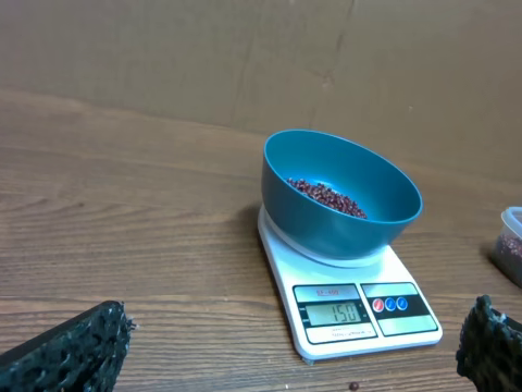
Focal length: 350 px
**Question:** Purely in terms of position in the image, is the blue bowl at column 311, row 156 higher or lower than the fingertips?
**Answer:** Higher.

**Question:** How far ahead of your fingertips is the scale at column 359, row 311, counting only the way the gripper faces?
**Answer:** 16.9cm.

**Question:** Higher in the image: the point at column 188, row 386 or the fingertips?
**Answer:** The fingertips.

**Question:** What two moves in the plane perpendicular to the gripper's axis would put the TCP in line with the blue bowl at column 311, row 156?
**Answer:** 1.2cm right, then 7.2cm down.

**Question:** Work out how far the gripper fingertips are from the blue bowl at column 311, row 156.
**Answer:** 34.5cm.

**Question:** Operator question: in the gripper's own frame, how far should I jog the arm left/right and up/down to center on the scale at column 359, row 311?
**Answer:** 5.2cm right, then 15.9cm down.

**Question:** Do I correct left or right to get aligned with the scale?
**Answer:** Right.

